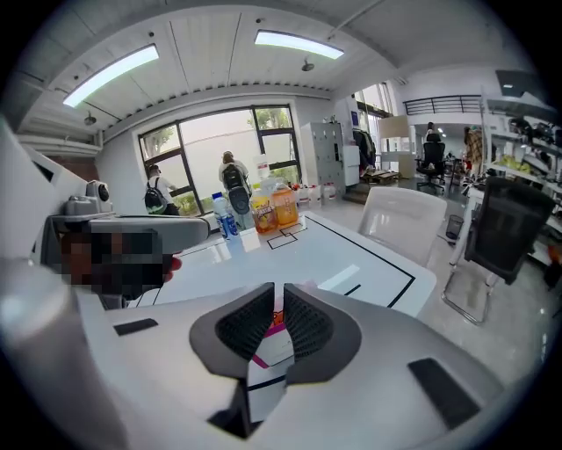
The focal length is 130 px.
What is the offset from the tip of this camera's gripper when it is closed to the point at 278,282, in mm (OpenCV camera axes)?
(8, 97, 196)

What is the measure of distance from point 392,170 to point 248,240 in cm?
503.3

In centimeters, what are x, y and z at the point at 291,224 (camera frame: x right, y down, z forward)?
(6.0, 1.8, 57.6)

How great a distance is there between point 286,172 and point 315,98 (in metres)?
2.15

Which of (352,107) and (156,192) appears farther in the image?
(352,107)

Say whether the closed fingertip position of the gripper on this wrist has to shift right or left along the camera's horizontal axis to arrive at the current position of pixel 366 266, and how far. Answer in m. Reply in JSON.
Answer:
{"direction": "right", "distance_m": 0.222}

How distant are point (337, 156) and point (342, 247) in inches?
125.46

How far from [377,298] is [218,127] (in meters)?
3.39

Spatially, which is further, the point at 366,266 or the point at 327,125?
the point at 327,125

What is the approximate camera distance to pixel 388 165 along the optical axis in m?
3.68

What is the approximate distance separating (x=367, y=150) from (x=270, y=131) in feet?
8.87

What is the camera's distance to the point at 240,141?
265.0cm

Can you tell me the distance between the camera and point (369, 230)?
0.72 m

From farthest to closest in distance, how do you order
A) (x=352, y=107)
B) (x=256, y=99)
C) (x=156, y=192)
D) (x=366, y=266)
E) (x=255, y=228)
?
(x=352, y=107), (x=256, y=99), (x=156, y=192), (x=255, y=228), (x=366, y=266)

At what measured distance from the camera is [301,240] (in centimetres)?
45.2

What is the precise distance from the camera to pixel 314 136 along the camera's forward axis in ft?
8.22

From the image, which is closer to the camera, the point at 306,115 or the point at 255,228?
the point at 255,228

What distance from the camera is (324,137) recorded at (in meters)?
2.58

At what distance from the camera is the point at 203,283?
33.2 centimetres

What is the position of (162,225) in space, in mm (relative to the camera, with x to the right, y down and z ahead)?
(-92, 4, 85)

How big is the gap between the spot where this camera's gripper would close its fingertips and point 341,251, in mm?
312

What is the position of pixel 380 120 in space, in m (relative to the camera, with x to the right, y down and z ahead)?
(3.229, -3.139, 2.966)

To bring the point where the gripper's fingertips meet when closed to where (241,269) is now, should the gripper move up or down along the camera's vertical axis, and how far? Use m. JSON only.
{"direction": "down", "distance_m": 0.091}

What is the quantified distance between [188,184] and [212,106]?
66.62 inches

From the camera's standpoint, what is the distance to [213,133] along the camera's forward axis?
236.9 cm

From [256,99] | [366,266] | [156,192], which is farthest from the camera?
[256,99]

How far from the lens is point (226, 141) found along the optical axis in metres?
2.53
